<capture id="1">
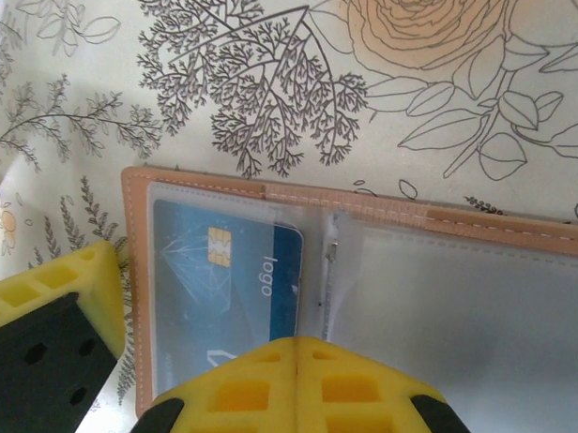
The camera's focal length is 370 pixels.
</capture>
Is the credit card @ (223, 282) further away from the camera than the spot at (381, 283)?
yes
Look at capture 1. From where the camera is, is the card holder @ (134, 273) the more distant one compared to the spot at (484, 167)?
yes
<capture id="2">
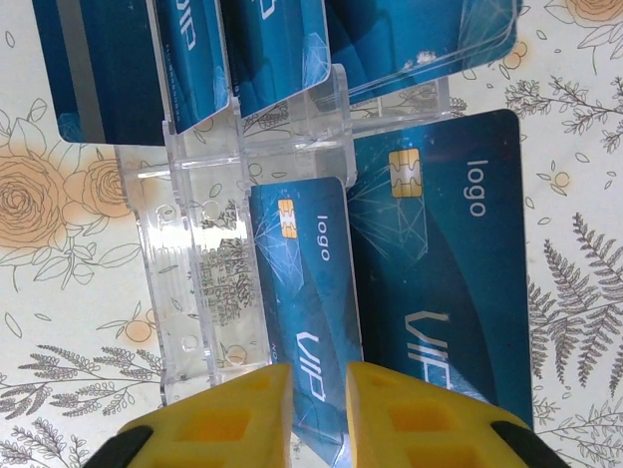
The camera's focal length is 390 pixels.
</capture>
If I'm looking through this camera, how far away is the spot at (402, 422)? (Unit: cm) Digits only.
7.2
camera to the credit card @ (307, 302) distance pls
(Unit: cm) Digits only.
10.7
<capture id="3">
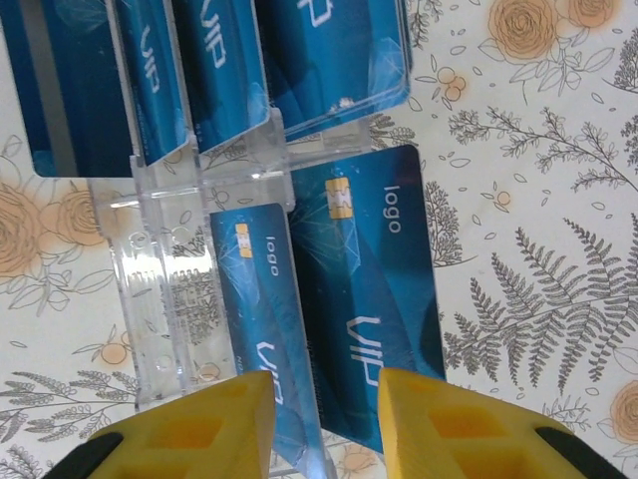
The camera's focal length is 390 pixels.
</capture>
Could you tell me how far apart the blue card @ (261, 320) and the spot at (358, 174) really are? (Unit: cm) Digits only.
5.5
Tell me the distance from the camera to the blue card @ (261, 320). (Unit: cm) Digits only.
12.1
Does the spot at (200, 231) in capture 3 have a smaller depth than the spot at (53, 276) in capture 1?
no
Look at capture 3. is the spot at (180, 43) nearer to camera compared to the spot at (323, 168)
no
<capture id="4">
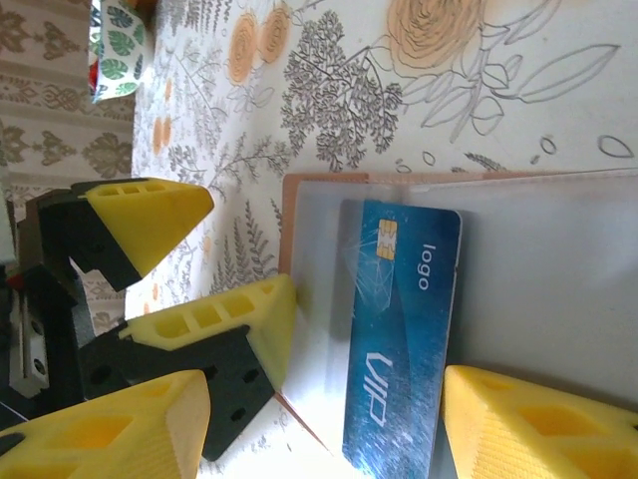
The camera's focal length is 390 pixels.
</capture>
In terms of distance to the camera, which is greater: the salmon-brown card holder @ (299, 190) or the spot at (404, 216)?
salmon-brown card holder @ (299, 190)
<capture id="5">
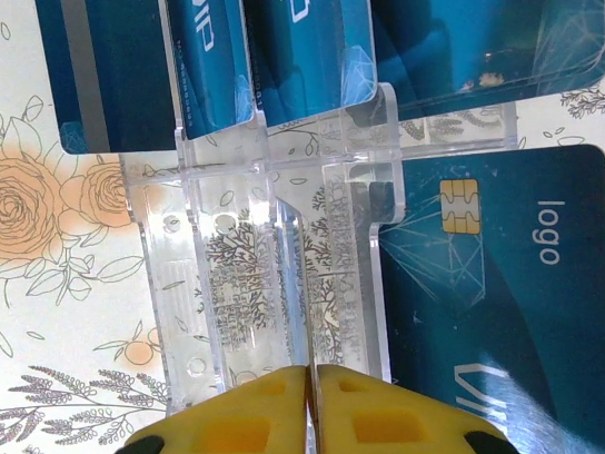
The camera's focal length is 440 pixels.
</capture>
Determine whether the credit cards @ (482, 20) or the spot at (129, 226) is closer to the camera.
credit cards @ (482, 20)
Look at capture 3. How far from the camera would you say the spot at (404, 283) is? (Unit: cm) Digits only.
9.5
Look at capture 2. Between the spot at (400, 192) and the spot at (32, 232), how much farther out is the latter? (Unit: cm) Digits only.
8.3
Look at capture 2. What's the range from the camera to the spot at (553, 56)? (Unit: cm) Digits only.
18.0
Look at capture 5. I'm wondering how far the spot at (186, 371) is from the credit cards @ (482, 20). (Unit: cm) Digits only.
16.9
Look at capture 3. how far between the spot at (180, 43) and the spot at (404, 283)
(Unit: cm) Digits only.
10.8
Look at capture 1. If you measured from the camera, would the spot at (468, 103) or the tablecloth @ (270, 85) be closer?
spot at (468, 103)
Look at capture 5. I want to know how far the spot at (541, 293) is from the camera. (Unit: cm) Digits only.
7.6
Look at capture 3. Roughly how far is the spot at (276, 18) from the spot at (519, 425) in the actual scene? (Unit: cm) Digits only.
11.0
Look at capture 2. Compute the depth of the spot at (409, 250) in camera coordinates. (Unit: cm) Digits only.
9.2
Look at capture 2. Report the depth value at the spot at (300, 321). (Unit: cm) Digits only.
11.2
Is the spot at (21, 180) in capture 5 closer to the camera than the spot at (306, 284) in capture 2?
no
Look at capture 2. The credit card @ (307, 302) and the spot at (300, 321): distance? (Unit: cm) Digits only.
0.8
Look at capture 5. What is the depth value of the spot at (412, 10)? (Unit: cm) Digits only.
8.3
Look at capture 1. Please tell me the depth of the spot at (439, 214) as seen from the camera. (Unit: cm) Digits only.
8.5
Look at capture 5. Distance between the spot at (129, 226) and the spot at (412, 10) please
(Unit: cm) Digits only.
13.7
